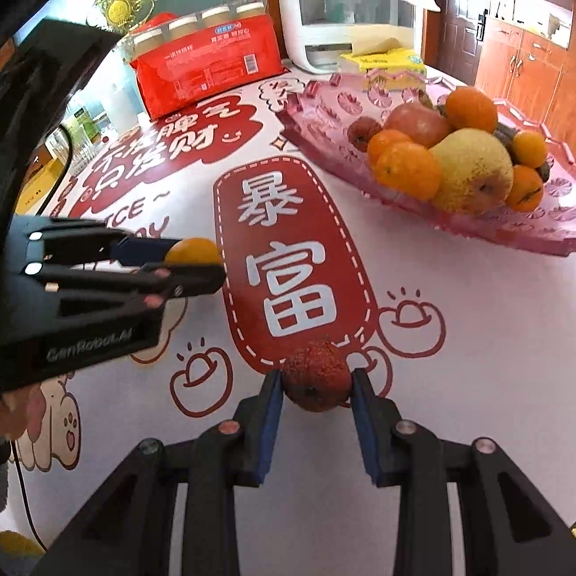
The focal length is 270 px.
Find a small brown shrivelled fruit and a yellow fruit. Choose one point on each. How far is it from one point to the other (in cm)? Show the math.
Small brown shrivelled fruit: pixel (316, 375), depth ≈ 10.7 cm
Yellow fruit: pixel (476, 165), depth ≈ 12.9 cm
Difference in the image plane ≈ 15.1 cm
Depth difference = 12.9 − 10.7 = 2.2 cm
Total distance = √(difference in the image plane² + depth difference²) = √(15.1² + 2.2²) = 15.3 cm
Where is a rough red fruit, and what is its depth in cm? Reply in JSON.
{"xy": [365, 126], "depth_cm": 18.6}
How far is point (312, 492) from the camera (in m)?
0.12
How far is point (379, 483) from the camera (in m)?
0.07
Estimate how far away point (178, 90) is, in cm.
33.1
